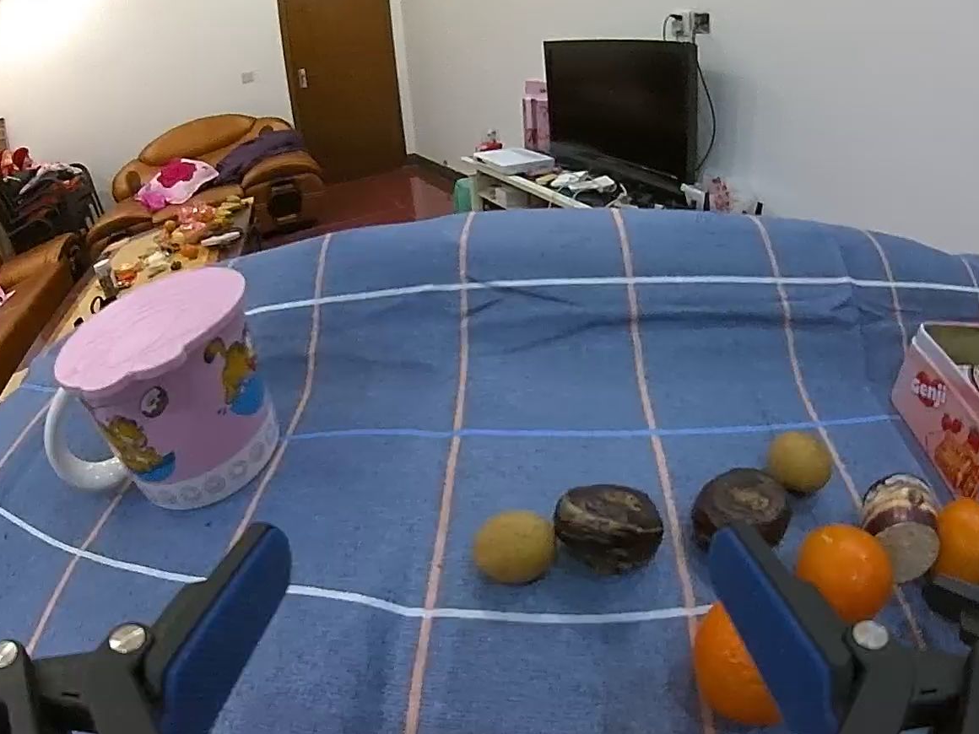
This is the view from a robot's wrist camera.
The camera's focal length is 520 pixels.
Q1. From the camera's view, to catch the small yellow-green fruit at [516, 544] before it topples sideways into the pink cartoon mug, put the support on its left or right side?
a. left b. right
A1. a. left

Q2. Tearing strips off a print of this image starting at its bottom, which of the pink cartoon mug or the small yellow-green fruit at [516, 544] is torn away first?
a. the pink cartoon mug b. the small yellow-green fruit
A2. b. the small yellow-green fruit

Q3. Which side of the pink cartoon mug needs a block so the small yellow-green fruit at [516, 544] can't slide sideways into it, right or left, from the camera's view?
a. left b. right
A3. b. right

